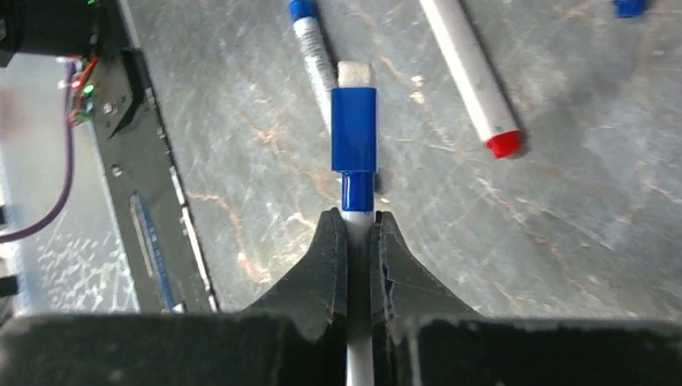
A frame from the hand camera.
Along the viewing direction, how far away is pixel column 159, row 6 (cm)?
The camera is 36.9 centimeters from pixel column 159, row 6.
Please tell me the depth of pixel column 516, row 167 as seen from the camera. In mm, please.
The depth is 179 millimeters.
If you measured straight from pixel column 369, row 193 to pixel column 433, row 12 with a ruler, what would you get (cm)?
Around 9.4 centimeters.
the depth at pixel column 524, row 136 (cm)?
Estimated at 17.6 centimeters.
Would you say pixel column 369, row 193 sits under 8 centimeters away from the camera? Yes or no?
no
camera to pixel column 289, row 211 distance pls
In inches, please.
11.0 inches from the camera.
